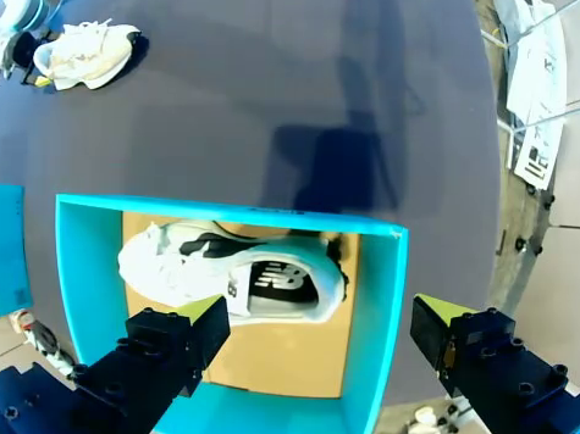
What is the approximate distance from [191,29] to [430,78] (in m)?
0.404

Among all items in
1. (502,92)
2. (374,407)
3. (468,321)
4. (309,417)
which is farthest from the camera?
(502,92)

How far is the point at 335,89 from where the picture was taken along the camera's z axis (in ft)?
1.059

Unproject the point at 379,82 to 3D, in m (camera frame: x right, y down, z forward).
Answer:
(0.124, -0.194, 0.318)

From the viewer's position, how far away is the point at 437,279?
32.7cm

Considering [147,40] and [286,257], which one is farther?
[147,40]

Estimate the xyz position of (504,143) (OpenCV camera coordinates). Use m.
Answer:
(1.143, -0.386, 0.989)

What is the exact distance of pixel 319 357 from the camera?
0.337 meters

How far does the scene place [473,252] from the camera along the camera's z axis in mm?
322

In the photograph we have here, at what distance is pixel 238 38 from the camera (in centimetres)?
32.7

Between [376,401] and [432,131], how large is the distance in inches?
13.99

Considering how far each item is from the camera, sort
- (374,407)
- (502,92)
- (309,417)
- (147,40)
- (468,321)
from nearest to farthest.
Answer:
(468,321) → (374,407) → (309,417) → (147,40) → (502,92)

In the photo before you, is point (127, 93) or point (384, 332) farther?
point (127, 93)

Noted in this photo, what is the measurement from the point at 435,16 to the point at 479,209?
356 mm

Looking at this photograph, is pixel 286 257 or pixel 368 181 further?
pixel 368 181

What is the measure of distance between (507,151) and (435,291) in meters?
1.241

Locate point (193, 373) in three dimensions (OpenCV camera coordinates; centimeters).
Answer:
(-3.5, 5.4, 7.3)

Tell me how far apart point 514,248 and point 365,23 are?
1433 millimetres

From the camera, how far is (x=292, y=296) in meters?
0.279

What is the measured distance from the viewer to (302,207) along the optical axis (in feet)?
1.091

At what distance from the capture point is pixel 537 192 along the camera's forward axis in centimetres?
100.1

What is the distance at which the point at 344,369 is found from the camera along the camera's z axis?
0.336 meters

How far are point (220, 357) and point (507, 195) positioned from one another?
1472mm
